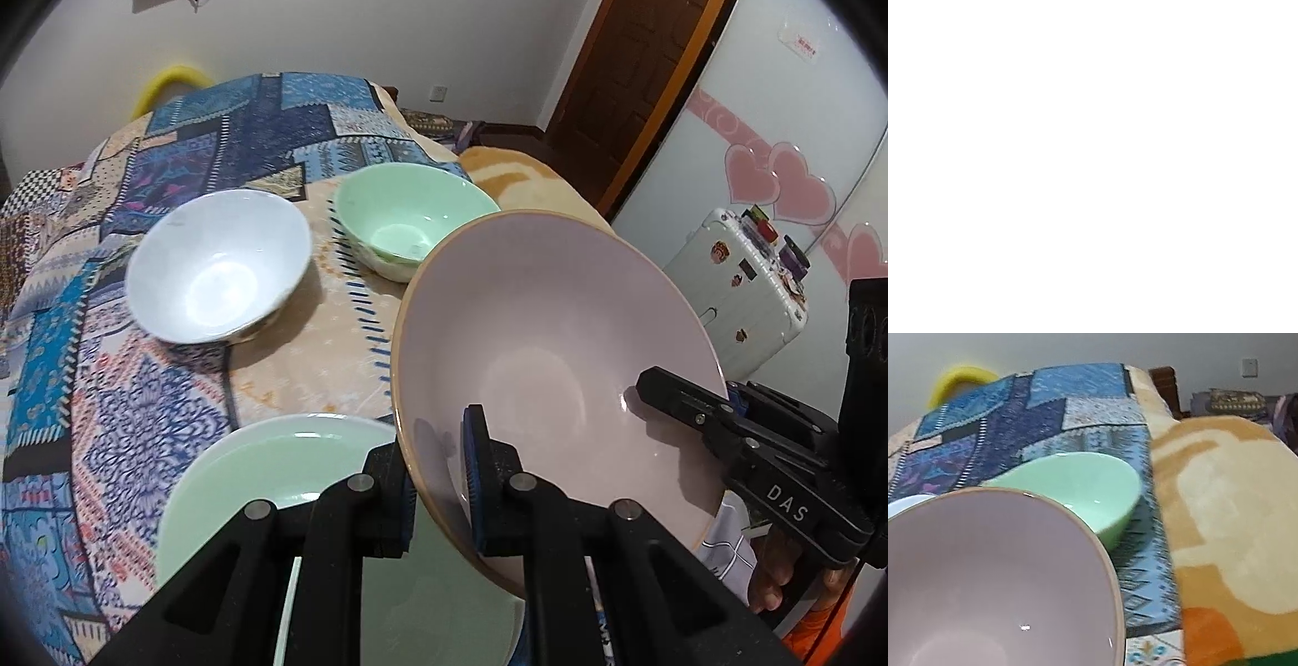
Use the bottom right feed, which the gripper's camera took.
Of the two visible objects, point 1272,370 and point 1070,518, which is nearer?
point 1070,518

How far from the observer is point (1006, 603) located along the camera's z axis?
0.155 meters

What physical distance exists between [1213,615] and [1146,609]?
0.045 m

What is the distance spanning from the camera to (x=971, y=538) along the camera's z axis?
16.1cm

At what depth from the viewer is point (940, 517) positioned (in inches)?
6.43

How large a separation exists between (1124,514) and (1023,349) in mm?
1404

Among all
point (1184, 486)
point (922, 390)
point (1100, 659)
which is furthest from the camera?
point (922, 390)

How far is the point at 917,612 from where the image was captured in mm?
163

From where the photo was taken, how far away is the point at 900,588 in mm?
163

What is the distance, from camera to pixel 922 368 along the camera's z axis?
1430 mm

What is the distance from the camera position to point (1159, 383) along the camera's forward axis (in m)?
0.978

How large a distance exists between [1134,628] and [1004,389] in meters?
0.706

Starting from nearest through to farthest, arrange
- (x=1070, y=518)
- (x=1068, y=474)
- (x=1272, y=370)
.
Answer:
(x=1070, y=518) < (x=1068, y=474) < (x=1272, y=370)

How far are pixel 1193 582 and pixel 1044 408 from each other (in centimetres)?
50.1

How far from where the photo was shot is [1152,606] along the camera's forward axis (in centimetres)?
23.7

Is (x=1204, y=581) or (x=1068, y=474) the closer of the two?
(x=1204, y=581)

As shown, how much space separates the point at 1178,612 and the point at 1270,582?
6.7 centimetres

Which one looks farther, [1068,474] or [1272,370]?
[1272,370]

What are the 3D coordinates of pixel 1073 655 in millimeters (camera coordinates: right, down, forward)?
(-7, 55, 123)

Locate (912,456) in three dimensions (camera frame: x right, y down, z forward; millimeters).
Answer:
(-399, -114, 772)

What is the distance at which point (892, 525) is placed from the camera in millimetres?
162

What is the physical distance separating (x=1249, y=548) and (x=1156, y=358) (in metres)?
1.490

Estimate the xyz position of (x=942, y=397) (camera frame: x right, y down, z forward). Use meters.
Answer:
(-0.628, -0.474, 1.493)
